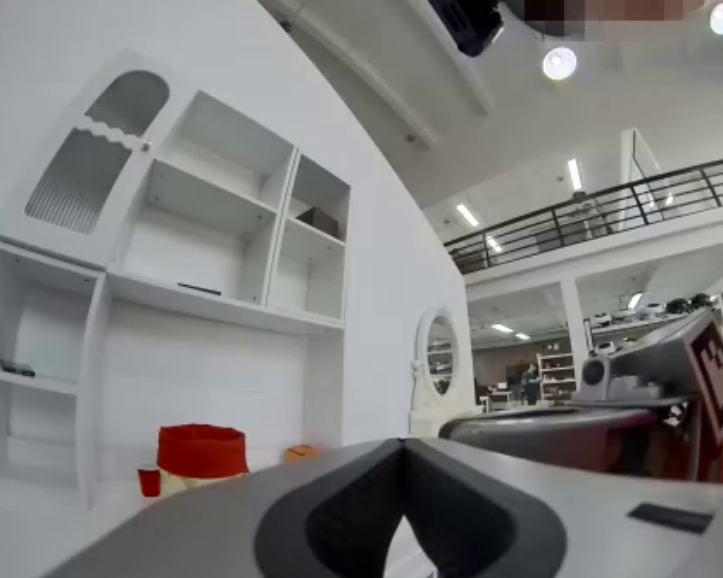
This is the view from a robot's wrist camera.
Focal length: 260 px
* **pixel (173, 314) observed depth:** 0.69 m
* **pixel (535, 107) range from camera:** 3.03 m
* **the container at (199, 456) depth estimate:** 0.37 m
